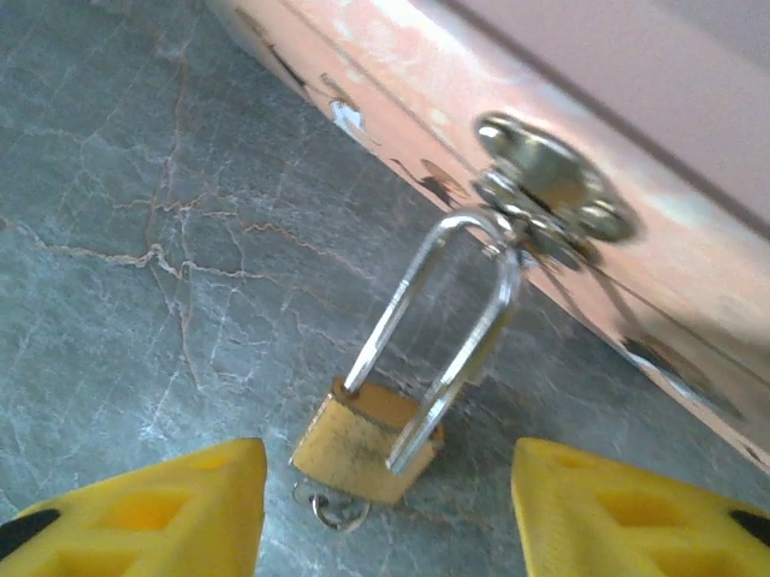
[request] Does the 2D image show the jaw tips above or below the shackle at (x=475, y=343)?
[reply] In the 2D image, the jaw tips are below the shackle at (x=475, y=343).
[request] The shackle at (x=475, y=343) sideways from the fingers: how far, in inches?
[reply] The lateral move that lines the hand up with the shackle at (x=475, y=343) is 0.6 in to the right.
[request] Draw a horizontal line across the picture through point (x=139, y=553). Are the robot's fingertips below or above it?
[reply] The robot's fingertips appear above point (x=139, y=553) in the picture.
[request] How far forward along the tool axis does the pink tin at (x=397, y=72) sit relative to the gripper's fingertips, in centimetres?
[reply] Depth-wise, along the approach, the pink tin at (x=397, y=72) lies in front of the fingers by 0.7 cm.
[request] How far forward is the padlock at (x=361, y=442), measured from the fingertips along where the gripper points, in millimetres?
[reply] Depth-wise, along the approach, the padlock at (x=361, y=442) lies in front of the fingers by 12 mm.
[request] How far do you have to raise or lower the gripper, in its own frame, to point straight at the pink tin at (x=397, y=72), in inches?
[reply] In the end effector's frame, the vertical correction needed to align with the pink tin at (x=397, y=72) is 2.8 in up.
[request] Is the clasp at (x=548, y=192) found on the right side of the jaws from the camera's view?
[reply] yes
